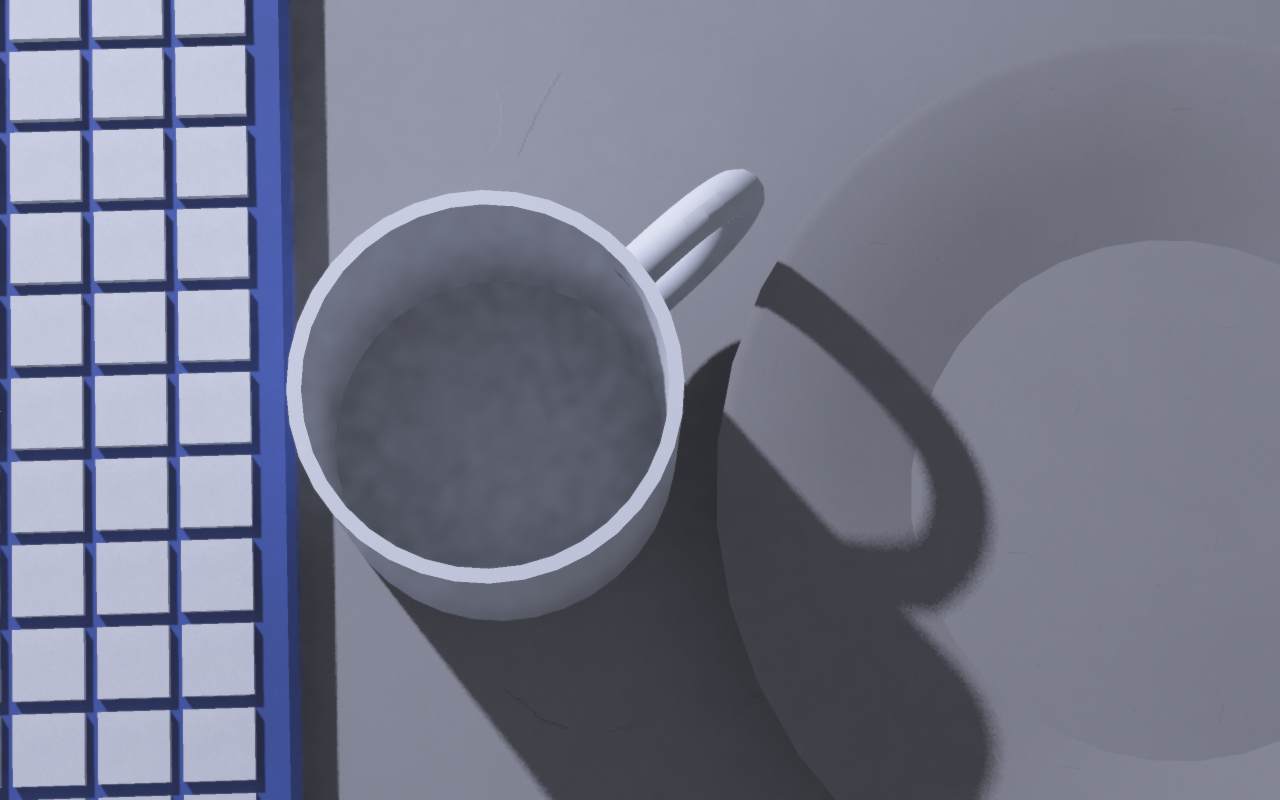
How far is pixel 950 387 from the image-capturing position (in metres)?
0.793

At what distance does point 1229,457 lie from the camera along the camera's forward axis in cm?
79.1

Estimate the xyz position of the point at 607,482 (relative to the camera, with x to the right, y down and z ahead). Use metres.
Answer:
(-0.007, 0.019, 0.789)

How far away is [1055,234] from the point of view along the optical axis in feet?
2.611

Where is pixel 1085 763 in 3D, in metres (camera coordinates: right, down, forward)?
(0.101, 0.082, 0.779)

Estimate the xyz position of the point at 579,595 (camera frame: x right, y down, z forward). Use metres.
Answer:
(-0.014, 0.044, 0.776)

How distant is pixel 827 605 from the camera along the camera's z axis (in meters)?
0.776

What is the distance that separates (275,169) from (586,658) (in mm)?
133

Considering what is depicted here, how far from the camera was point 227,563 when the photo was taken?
77.3cm

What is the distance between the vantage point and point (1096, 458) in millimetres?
791

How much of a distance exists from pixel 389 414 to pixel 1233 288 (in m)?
0.198

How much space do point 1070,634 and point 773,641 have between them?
0.070 m

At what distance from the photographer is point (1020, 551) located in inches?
31.00

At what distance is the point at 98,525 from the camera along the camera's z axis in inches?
30.46

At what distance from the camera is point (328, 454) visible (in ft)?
2.506

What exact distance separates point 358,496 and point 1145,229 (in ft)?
0.631

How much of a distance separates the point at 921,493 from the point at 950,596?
2.5 centimetres

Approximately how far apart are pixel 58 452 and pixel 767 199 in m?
0.174
